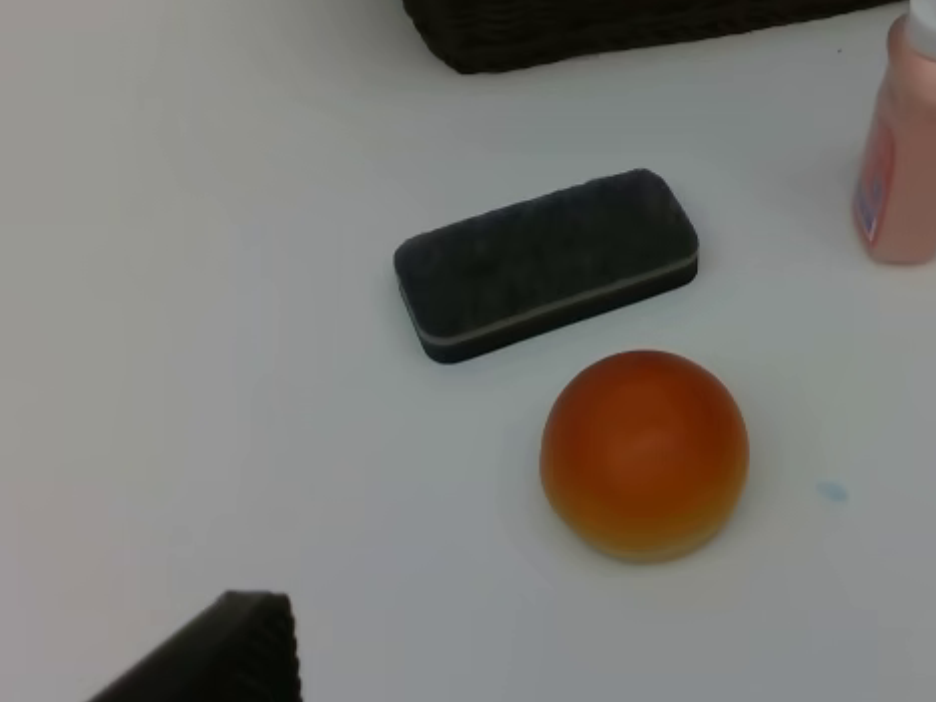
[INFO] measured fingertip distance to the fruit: 25.3 centimetres
